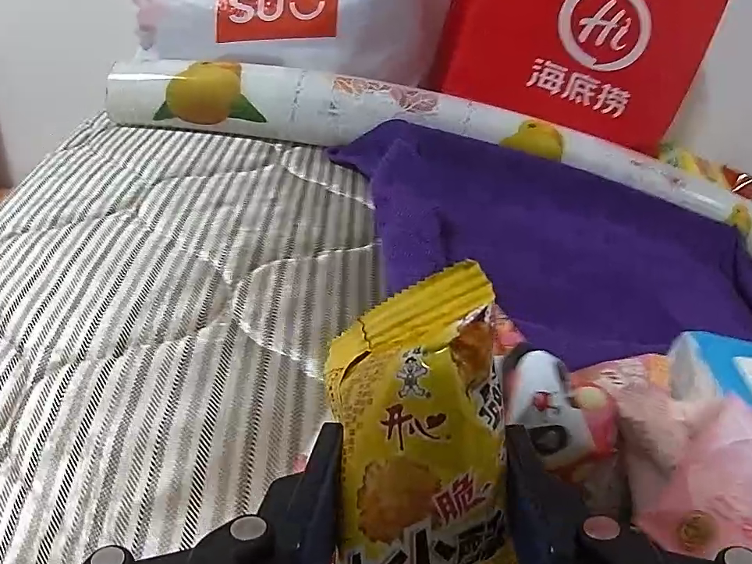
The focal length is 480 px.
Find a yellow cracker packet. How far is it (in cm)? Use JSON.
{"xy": [423, 553], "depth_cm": 8.9}
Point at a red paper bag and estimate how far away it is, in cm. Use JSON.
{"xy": [584, 15], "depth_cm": 32.2}
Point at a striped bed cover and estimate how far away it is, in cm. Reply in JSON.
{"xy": [111, 367], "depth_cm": 15.9}
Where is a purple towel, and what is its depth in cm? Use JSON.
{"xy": [601, 271], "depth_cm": 30.6}
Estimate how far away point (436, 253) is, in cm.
20.6
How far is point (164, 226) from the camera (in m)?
0.230
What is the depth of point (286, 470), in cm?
15.4
